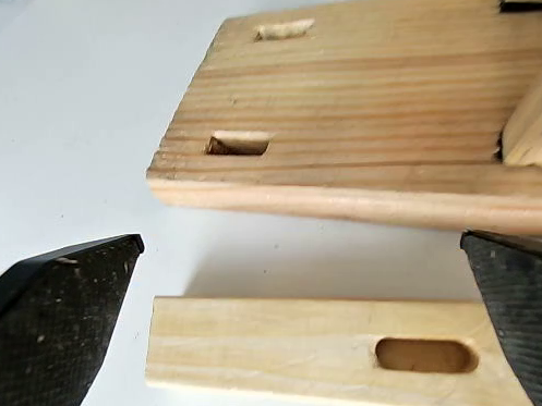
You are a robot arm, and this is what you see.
Q1. Roughly how far is the board at pixel (x=369, y=144) from the loose leg at pixel (x=314, y=356) in the actual scene? No need to be exact. Use a full sentence.
A1. Between the board at pixel (x=369, y=144) and the loose leg at pixel (x=314, y=356), the distance is 93 millimetres.

Q2. If I'm looking through this camera, how far away is the board at pixel (x=369, y=144)? No need to be exact. Use a full sentence.
A2. The distance from the camera to the board at pixel (x=369, y=144) is 148 millimetres.

Q3. Please tell me the depth of the loose leg at pixel (x=314, y=356) as seen from the camera. No need to be exact. Use a full sentence.
A3. The camera sees the loose leg at pixel (x=314, y=356) at a depth of 114 millimetres.

